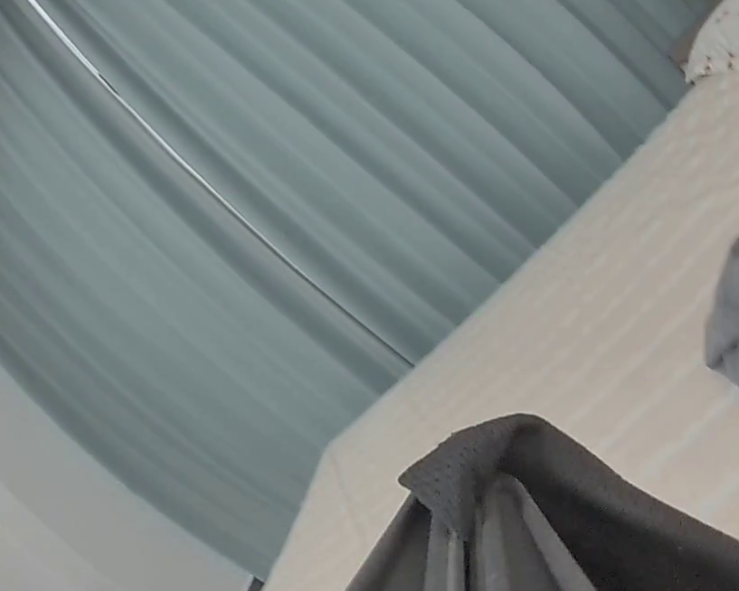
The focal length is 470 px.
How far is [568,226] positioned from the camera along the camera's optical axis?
106.9cm

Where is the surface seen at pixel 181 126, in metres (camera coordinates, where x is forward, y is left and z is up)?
(1.536, 0.670, 0.568)

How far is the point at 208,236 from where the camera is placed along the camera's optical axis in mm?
1654

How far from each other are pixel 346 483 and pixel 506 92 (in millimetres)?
1173

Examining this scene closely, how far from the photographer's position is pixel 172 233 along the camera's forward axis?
1685 mm

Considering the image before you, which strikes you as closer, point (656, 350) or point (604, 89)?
point (656, 350)

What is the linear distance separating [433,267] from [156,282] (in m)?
1.064

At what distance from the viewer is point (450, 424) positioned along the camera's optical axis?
2.829 feet

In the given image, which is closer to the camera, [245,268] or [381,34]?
[381,34]

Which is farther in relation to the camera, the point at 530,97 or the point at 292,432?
the point at 292,432

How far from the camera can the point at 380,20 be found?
1.283m

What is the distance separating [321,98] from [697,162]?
1.109 metres

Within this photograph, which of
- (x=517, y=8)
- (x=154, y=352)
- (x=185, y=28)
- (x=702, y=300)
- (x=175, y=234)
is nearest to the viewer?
(x=702, y=300)

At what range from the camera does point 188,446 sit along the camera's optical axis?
2061 millimetres

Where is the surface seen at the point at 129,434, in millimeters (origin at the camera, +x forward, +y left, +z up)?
(2133, 1145, -666)

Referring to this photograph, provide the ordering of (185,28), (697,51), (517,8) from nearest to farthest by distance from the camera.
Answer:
(697,51), (517,8), (185,28)

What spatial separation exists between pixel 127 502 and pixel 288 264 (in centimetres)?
165.4

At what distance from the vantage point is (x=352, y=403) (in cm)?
176.7

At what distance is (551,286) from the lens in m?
0.916

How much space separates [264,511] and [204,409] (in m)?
0.583

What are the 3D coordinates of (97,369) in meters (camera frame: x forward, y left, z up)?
(2.029, 1.240, -0.350)

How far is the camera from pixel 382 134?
4.604 ft

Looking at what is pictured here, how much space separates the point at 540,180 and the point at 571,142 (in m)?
0.153
